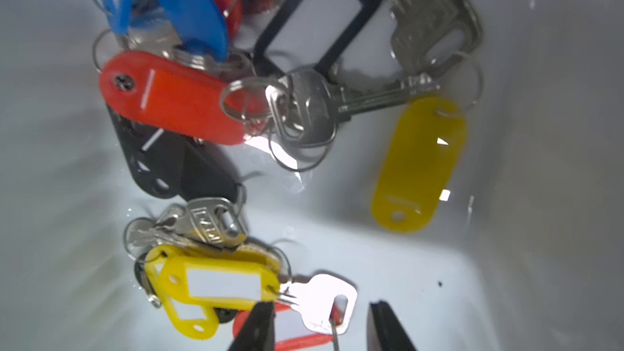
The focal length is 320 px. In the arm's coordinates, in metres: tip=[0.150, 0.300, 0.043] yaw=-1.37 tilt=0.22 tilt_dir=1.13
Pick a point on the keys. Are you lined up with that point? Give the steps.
Keys: pixel (236, 95)
Going straight down, the gripper lands at: (325, 245)
Gap right in the image ≈ -0.027 m
Gap up in the image ≈ 0.058 m
Image right, in the arm's axes = (cos(yaw), sin(yaw)) = (cos(-1.37), sin(-1.37)) = (0.199, -0.980)
Image up, in the arm's axes = (-sin(yaw), cos(yaw)) = (0.980, 0.199)
Move = gap right × image right + gap up × image up = -0.027 × (0.199, -0.980) + 0.058 × (0.980, 0.199) = (0.051, 0.038) m
Goal = tip + move = (0.150, 0.300) + (0.051, 0.038) = (0.201, 0.338) m
Distance to move = √(0.051² + 0.038²) = 0.064 m
Lined up (within 0.02 m)? 0.064 ≥ 0.02, so no
